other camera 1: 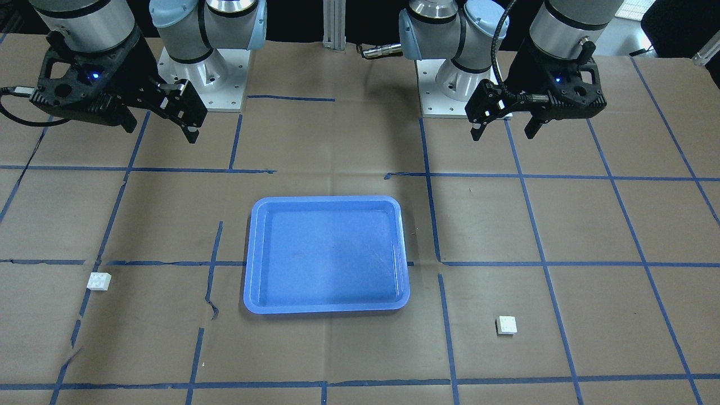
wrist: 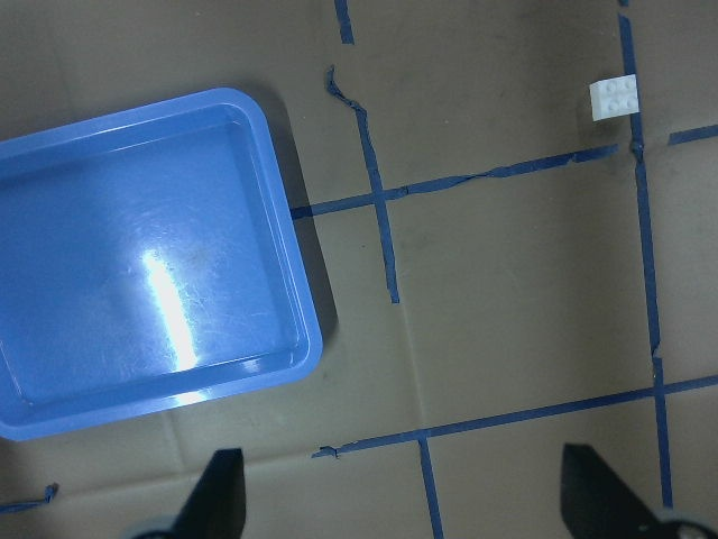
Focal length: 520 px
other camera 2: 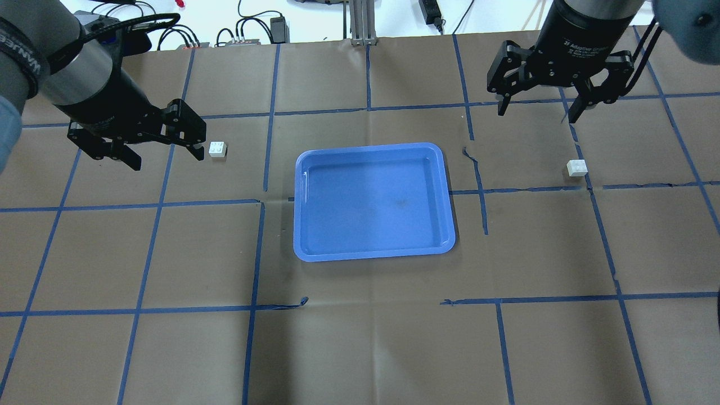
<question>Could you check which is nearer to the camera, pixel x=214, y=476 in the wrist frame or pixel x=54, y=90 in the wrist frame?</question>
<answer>Pixel x=214, y=476 in the wrist frame.</answer>
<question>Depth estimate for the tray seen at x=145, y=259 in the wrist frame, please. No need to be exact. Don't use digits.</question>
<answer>Four hundred eighty-eight millimetres.</answer>
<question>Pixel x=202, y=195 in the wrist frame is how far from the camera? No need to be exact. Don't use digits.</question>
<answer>Four hundred seventy-six millimetres.</answer>
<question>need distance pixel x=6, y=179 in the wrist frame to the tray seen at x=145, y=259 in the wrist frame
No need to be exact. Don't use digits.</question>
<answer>One hundred forty-three millimetres.</answer>
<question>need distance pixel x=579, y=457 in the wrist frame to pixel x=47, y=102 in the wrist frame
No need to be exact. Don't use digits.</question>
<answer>Five hundred nine millimetres.</answer>
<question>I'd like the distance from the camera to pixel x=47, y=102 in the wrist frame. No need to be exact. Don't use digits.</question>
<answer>Four hundred sixty-two millimetres.</answer>
